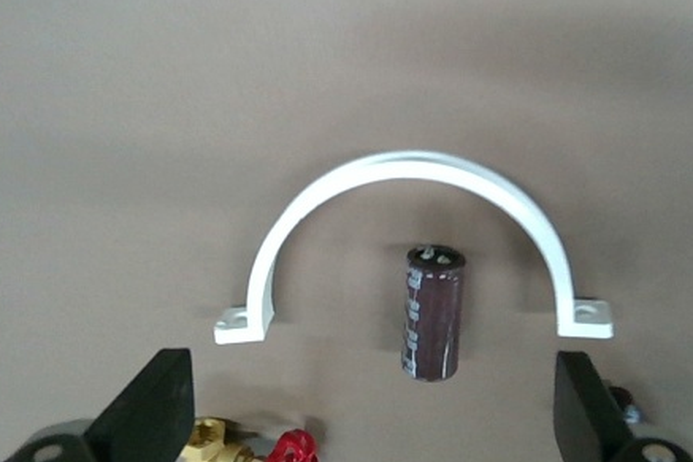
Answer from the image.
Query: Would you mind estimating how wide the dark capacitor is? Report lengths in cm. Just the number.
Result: 2.7
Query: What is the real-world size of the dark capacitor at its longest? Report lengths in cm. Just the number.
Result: 6.7
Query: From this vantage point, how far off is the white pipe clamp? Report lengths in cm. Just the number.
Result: 28.7
